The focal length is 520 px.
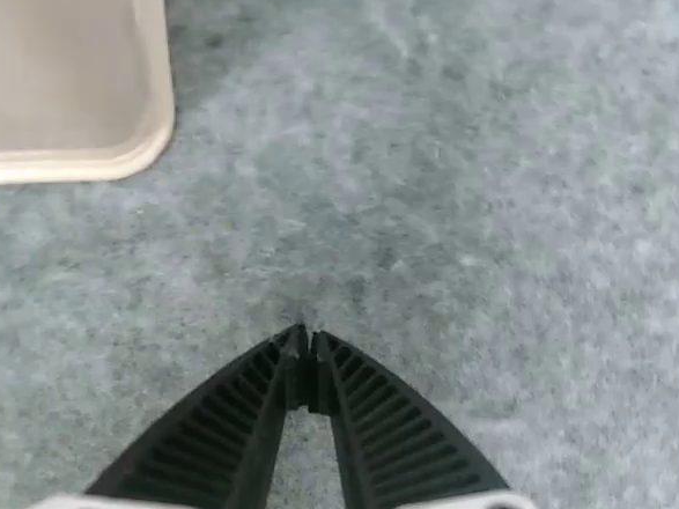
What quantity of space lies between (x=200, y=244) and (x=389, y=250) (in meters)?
0.052

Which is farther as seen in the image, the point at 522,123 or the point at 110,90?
the point at 522,123

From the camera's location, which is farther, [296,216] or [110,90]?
[296,216]

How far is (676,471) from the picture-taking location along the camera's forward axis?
0.549 feet

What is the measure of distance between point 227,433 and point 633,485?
137 millimetres

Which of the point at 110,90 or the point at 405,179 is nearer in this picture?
the point at 110,90

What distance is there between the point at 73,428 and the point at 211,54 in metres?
0.104

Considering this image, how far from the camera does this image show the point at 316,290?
14.6 cm

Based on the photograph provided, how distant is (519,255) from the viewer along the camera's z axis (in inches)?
6.30

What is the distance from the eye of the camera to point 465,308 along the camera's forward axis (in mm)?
155

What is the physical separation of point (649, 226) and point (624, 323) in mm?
32

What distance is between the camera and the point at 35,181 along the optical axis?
0.131 metres

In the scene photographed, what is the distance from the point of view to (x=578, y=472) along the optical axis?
0.160 metres

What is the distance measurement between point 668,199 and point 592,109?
0.127ft

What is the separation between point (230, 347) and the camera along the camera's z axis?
14.0 centimetres

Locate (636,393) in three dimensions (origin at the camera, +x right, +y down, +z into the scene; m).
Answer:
(0.093, 0.044, 0.166)

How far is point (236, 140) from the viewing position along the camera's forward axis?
0.471 ft

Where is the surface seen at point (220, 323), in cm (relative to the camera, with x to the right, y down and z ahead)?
(-3.2, 1.8, 14.0)

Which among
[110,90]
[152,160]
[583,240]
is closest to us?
[110,90]

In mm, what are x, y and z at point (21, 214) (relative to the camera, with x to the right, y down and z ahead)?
(-80, -10, 132)

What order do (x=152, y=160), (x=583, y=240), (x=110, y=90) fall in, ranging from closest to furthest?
(x=110, y=90), (x=152, y=160), (x=583, y=240)

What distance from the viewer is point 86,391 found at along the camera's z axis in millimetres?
132

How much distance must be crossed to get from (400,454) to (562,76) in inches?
5.17
